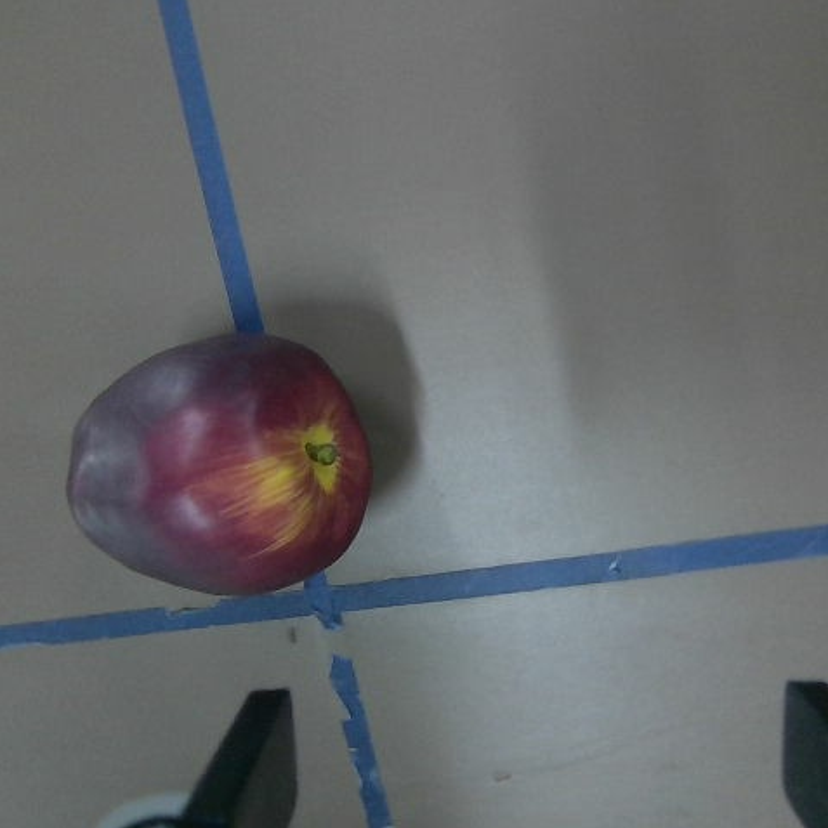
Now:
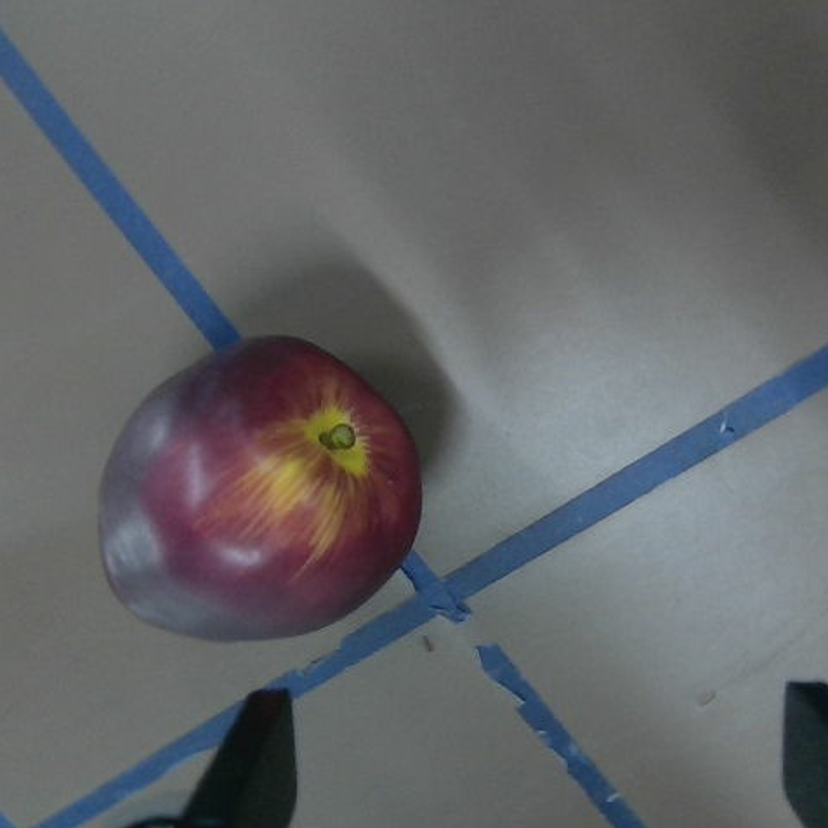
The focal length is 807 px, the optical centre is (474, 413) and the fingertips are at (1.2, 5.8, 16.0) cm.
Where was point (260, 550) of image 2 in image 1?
[232, 527]
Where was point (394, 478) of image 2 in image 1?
[350, 501]
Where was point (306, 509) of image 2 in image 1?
[282, 510]
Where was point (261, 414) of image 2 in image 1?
[274, 416]
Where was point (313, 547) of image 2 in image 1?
[274, 541]
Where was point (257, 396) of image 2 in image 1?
[276, 399]
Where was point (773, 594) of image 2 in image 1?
[592, 713]
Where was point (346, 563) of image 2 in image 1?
[290, 559]
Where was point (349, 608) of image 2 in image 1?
[265, 591]
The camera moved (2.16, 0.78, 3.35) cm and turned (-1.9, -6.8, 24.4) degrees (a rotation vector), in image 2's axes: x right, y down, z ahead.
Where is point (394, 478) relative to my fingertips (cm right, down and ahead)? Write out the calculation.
In image 1: (350, 501)
Lens distortion: small
Corrected for the turn = (350, 501) rotated by (1.9, 6.8, -24.4) degrees = (485, 497)
Shift in x = 485 - 394 = 91 px
Pixels from centre = 485 - 474 = 11 px
Depth = (focal length · move right - pixels from centre · move ahead) / shift = (807 · 2.16 - 11 · 3.35) / 91 = (1743.12 - 36.85) / 91 = 1706.27 / 91 = 18.8 cm
Right of the camera = (x - centre x) · depth / focal length = (394 - 474) · 18.8 / 807 = -1.9 cm
Down from the camera = (y - centre y) · depth / focal length = (478 - 413) · 18.8 / 807 = 1.5 cm
Offset = (right, down, depth) - fingertips = (-1.9, 1.5, 18.8) - (1.2, 5.8, 16.0) = (-3.1, -4.3, 2.8) cm
Between the fingers? no
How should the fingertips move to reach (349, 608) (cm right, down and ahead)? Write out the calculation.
In image 1: (265, 591)
Lens distortion: small
Corrected for the turn = (265, 591) rotated by (1.9, 6.8, -24.4) degrees = (447, 610)
Shift in x = 447 - 349 = 98 px
Pixels from centre = 447 - 474 = -27 px
Depth = (focal length · move right - pixels from centre · move ahead) / shift = (807 · 2.16 - (-27) · 3.35) / 98 = (1743.12 - (-90.45)) / 98 = 1833.57 / 98 = 18.7 cm
Right of the camera = (x - centre x) · depth / focal length = (349 - 474) · 18.7 / 807 = -2.9 cm
Down from the camera = (y - centre y) · depth / focal length = (608 - 413) · 18.7 / 807 = 4.5 cm
Offset = (right, down, depth) - fingertips = (-2.9, 4.5, 18.7) - (1.2, 5.8, 16.0) = (-4.1, -1.3, 2.7) cm
Between the fingers? no
